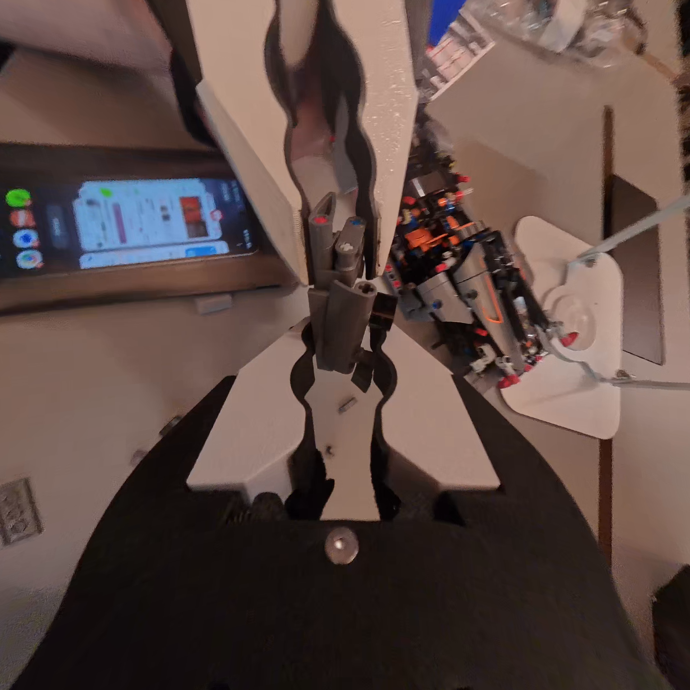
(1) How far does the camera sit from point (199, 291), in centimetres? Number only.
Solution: 20
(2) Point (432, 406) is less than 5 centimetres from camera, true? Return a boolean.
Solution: false
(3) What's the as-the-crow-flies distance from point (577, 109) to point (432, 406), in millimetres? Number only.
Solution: 556
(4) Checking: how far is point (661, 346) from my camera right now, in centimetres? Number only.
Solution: 37
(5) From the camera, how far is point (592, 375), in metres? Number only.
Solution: 0.32
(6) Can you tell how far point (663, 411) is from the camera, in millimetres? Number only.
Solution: 354
